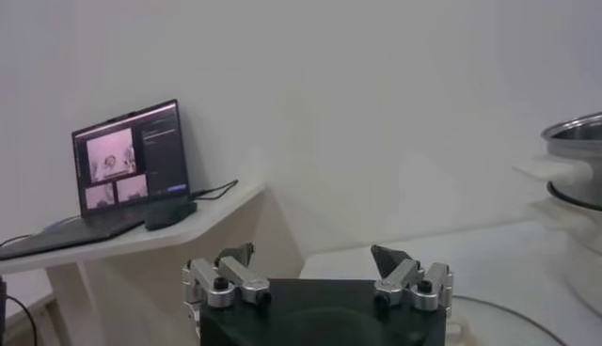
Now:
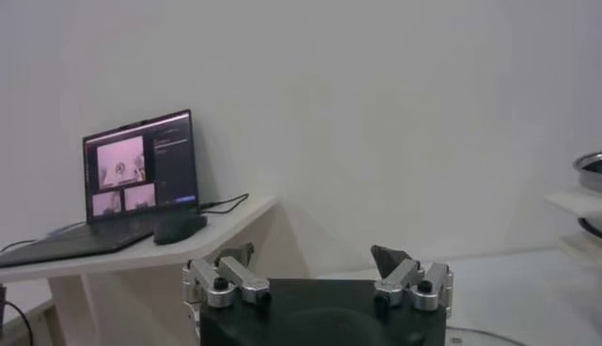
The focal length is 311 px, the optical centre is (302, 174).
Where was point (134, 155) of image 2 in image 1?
[124, 147]
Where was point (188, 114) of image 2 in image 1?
[175, 104]
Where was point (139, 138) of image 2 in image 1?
[128, 130]
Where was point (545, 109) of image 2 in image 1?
[522, 84]
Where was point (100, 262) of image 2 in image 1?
[94, 250]
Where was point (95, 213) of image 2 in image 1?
[89, 206]
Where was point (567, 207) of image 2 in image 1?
[535, 174]
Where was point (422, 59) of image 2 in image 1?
[402, 39]
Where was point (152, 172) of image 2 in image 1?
[143, 163]
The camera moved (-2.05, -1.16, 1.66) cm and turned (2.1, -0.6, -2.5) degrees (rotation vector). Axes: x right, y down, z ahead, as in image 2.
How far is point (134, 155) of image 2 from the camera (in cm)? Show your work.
Same point in image 1: (124, 147)
Lens distortion: small
With the camera's turn undone = (124, 147) rotated by (-2.1, 0.6, 2.5) degrees = (130, 151)
Shift in x = 130 - 134 = -4 px, too small to triangulate
Depth by eye ≈ 78.8 cm
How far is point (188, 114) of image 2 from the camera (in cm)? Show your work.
Same point in image 1: (175, 104)
Lens distortion: small
With the camera's turn undone = (175, 104) rotated by (-2.1, 0.6, 2.5) degrees = (183, 111)
Shift in x = 183 - 188 = -5 px, too small to triangulate
Depth by eye ≈ 75.2 cm
